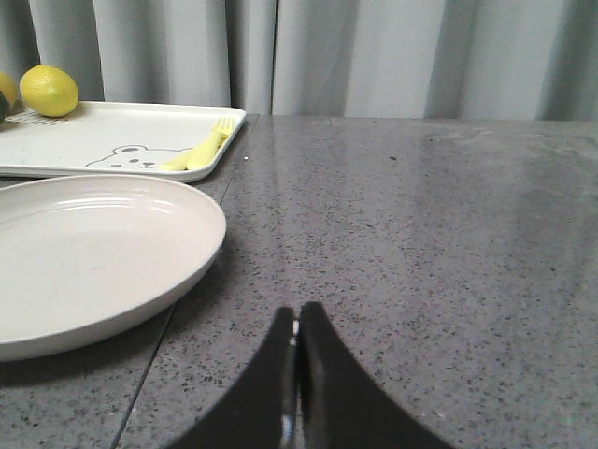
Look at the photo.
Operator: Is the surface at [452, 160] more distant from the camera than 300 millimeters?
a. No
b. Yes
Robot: b.
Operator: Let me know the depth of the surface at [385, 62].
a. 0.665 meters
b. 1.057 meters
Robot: a.
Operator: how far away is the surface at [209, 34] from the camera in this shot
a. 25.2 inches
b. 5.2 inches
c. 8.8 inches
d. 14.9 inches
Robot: a.
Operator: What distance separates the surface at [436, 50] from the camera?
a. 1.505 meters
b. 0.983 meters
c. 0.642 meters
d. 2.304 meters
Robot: c.
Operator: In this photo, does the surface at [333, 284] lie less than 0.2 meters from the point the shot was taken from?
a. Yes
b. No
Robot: b.
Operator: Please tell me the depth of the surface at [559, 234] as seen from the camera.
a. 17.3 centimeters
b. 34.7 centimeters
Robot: b.
